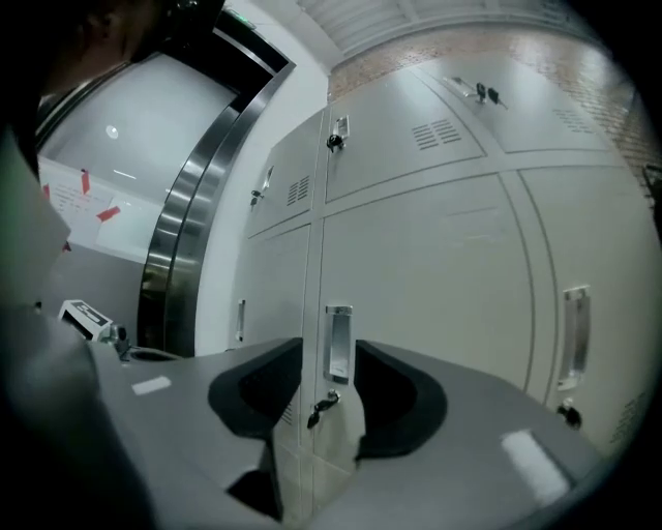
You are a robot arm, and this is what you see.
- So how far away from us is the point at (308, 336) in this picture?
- Depth: 22.7cm.
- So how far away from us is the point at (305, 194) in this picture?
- Depth: 31.5cm.
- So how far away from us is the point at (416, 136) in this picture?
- Depth: 19.3cm.
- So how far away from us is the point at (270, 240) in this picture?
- Depth: 35.1cm.
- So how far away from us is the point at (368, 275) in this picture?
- Depth: 19.5cm.
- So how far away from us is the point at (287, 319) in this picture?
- Depth: 26.2cm.
